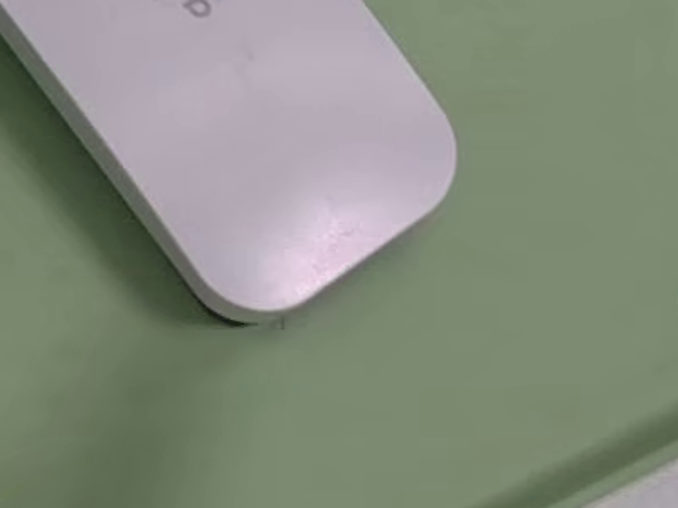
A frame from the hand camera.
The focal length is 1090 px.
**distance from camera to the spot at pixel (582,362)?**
24.0 cm

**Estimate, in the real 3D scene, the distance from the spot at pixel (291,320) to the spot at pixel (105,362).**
4.0 cm

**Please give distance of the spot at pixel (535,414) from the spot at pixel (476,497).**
2.2 cm

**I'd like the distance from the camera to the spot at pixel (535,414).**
23.4 cm

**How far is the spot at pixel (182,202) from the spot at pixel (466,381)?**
7.4 cm

